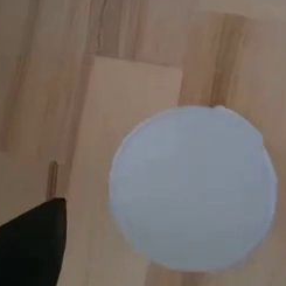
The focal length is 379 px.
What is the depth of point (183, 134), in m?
0.101
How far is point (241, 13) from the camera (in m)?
0.160
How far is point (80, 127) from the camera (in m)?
0.173
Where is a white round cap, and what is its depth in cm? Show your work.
Location: (194, 187)
Endpoints: (110, 188), (276, 188)
Span in pixels = 276 - 110 = 166 px
Physical span: about 4.4 cm
Depth = focal length * physical span / span in pixels = 379 * 4.4 / 166 = 10.0 cm
